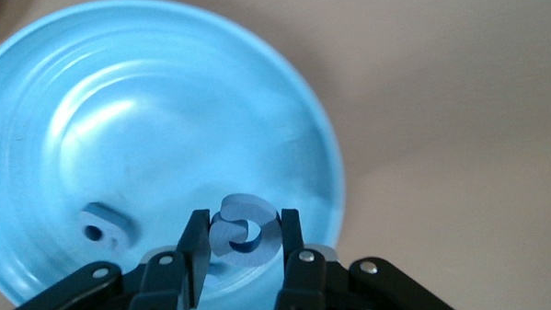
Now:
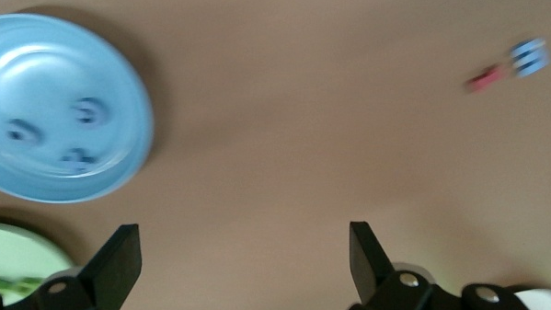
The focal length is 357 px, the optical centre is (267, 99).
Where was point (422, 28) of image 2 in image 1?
out of view
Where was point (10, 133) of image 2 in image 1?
[84, 231]
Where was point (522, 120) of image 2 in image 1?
out of view
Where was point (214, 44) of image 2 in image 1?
[440, 45]
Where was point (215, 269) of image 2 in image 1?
out of view
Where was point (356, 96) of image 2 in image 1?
out of view
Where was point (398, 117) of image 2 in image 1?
out of view
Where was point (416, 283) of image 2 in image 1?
on the gripper
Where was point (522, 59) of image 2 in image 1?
out of view
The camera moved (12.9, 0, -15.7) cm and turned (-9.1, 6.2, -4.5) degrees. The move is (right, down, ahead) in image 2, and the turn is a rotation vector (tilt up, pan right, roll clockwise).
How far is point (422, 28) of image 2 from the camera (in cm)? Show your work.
In image 1: out of view, so can't triangulate
Depth by eye ≈ 36.3 cm
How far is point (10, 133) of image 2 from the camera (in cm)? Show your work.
In image 1: (84, 231)
Lens distortion: small
Corrected for the turn = (84, 231) rotated by (9.1, -6.2, 4.5) degrees = (33, 160)
Shift in y = 160 - 133 = 27 px
Pixels from centre = 160 - 99 = 61 px
Depth = (focal length × move down - pixels from centre × move ahead) / shift = (357 × 0 - 61 × (-15.7)) / 27 = (0 - (-957.7)) / 27 = 957.7 / 27 = 35.5 cm
